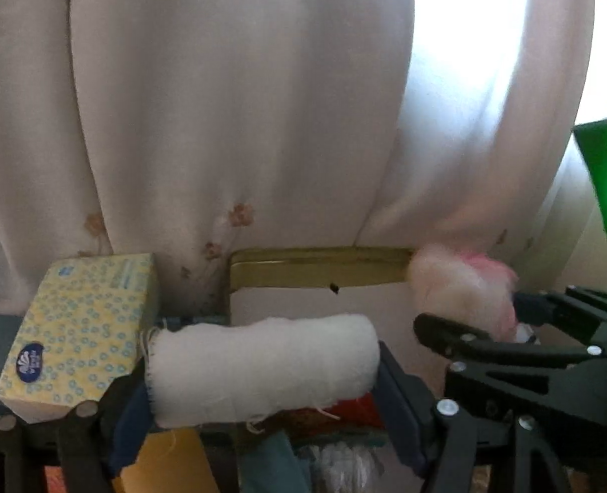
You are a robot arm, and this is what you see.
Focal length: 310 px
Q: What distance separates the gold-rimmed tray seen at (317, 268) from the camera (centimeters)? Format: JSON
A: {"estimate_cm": 26.1}
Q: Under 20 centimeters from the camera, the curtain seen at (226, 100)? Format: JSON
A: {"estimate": true}
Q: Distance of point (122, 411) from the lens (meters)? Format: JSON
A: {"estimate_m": 0.063}
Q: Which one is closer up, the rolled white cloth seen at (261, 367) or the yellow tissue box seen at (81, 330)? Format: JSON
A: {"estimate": "rolled white cloth"}
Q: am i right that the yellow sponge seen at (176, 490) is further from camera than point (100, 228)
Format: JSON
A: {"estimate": false}
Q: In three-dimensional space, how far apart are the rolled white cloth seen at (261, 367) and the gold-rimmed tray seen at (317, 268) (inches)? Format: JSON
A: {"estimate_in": 6.9}
